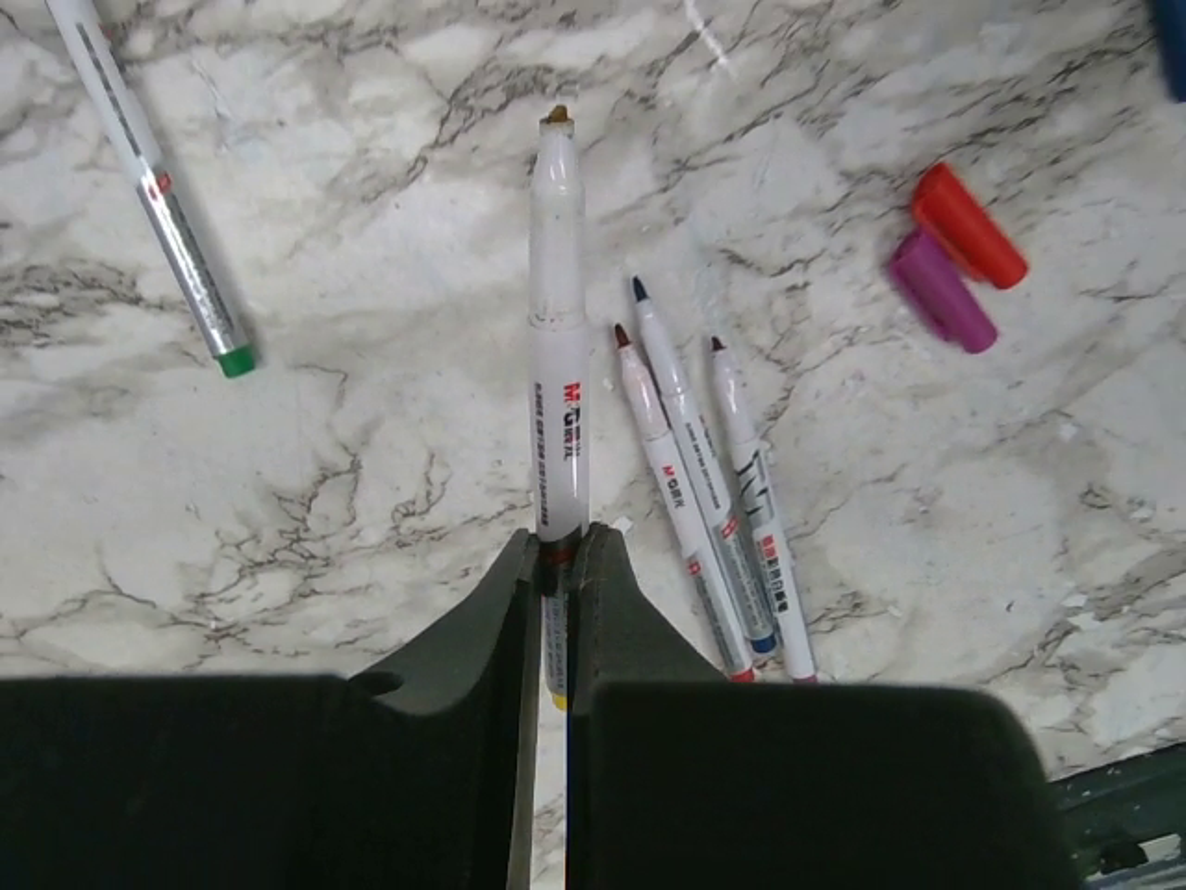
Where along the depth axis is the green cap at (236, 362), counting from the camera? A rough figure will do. 8 in.
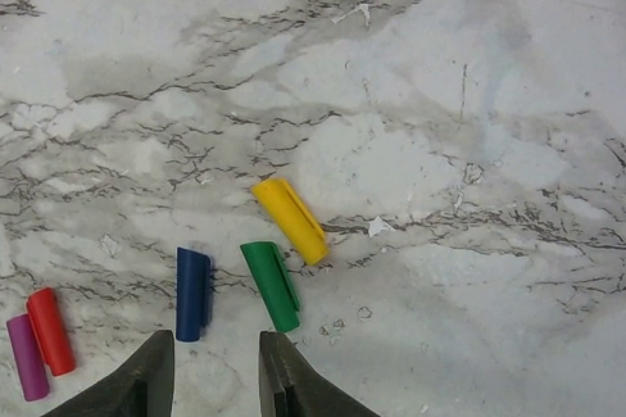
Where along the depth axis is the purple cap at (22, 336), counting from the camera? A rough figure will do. 9 in.
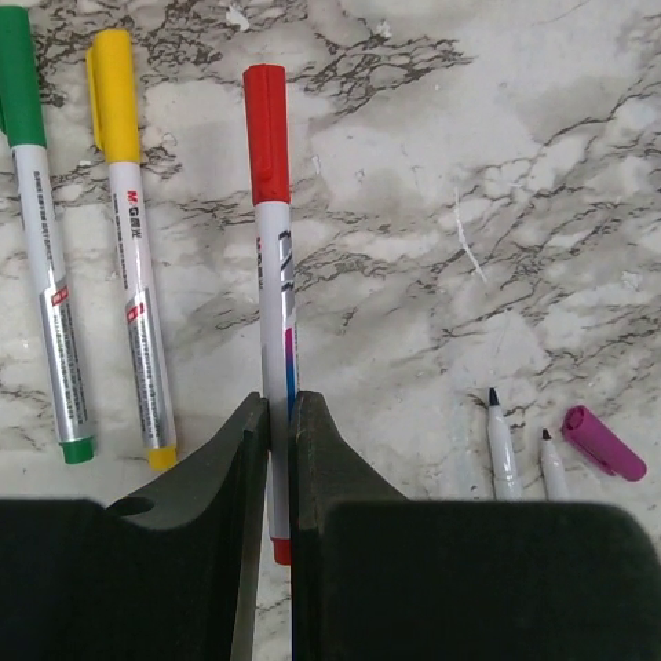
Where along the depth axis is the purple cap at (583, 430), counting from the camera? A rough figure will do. 8 in.
